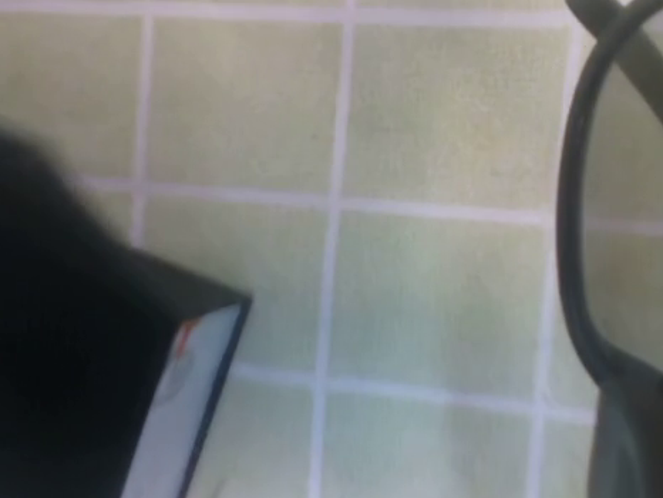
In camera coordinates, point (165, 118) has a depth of 21.1 cm.
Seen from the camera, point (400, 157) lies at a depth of 19.4 cm.
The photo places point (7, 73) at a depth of 22.4 cm.
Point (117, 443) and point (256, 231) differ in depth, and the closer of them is point (117, 443).
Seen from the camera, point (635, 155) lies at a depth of 18.0 cm.
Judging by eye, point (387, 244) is 19.4 cm from the camera.
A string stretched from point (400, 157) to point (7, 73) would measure 10.4 cm.
